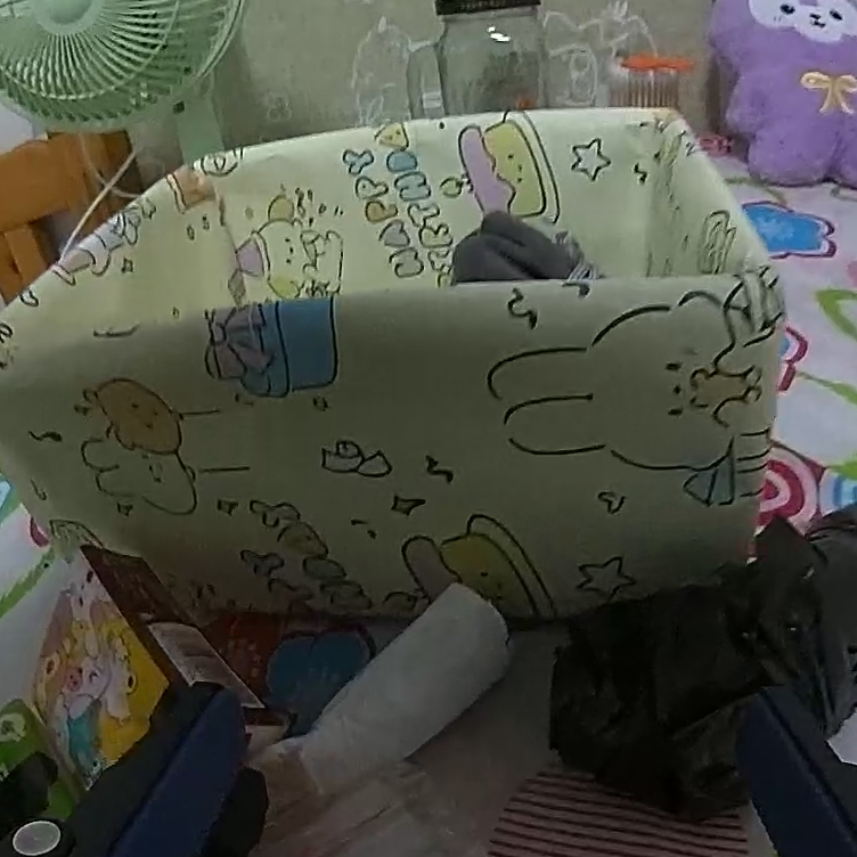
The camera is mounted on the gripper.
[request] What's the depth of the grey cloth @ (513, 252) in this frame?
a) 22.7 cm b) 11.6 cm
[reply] a) 22.7 cm
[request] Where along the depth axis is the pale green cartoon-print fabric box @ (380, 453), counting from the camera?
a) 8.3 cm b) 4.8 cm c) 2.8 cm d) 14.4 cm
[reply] d) 14.4 cm
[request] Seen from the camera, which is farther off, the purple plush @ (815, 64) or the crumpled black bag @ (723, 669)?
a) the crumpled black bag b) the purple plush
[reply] b) the purple plush
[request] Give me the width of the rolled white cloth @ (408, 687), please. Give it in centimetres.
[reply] 2.2 cm.
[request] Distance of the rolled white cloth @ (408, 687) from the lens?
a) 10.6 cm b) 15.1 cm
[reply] b) 15.1 cm
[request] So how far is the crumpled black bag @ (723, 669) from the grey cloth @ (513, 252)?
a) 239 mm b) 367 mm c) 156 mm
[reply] c) 156 mm
